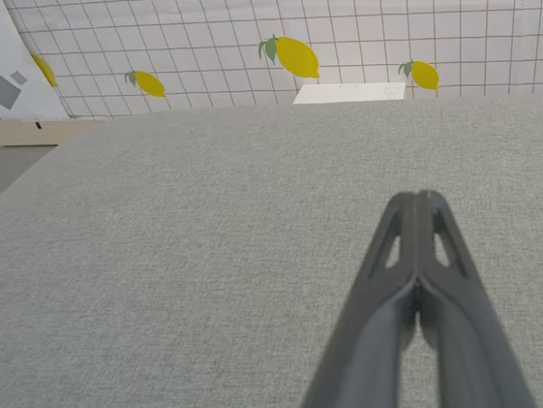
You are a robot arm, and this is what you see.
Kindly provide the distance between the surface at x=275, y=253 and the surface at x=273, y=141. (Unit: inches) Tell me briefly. Looks like 5.5 inches.
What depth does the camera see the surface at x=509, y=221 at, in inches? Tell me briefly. Looks like 10.5 inches.
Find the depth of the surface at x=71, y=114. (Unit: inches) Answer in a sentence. It's about 50.0 inches away.
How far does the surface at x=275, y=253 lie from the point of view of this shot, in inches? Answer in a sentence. That's 12.0 inches.
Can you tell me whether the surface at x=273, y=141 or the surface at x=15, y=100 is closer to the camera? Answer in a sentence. The surface at x=273, y=141 sits closer.
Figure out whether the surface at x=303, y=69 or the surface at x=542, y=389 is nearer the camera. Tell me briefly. The surface at x=542, y=389, by the look of it.
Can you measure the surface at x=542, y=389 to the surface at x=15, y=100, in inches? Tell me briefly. approx 53.6 inches
